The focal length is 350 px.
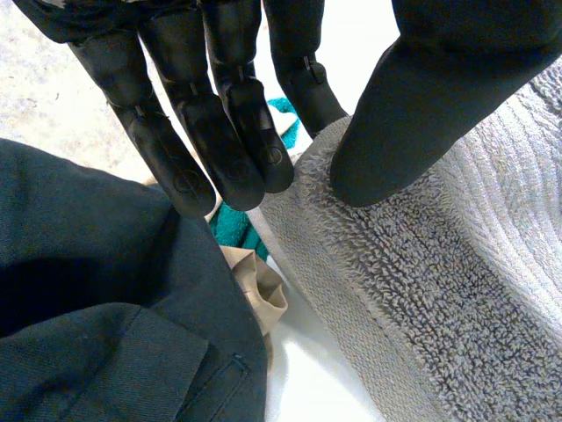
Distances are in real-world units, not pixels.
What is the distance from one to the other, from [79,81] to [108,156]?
0.393ft

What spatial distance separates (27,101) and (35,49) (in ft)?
0.233

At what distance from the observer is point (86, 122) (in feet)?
1.733

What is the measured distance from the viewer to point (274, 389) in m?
0.221

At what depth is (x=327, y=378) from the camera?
0.691 feet

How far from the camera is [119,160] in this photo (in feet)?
1.894

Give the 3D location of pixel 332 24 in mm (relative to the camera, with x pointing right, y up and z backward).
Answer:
(69, 258, -466)

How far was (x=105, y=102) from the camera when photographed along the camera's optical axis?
532 millimetres

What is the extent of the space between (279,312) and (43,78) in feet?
1.615

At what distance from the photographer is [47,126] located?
0.504 meters

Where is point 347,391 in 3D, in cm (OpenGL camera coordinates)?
(3.9, -10.6, -20.5)

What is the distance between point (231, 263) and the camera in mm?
202

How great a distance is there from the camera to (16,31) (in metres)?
0.445

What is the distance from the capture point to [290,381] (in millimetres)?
219

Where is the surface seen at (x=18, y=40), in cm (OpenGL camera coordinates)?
(-34.6, 22.7, -45.0)
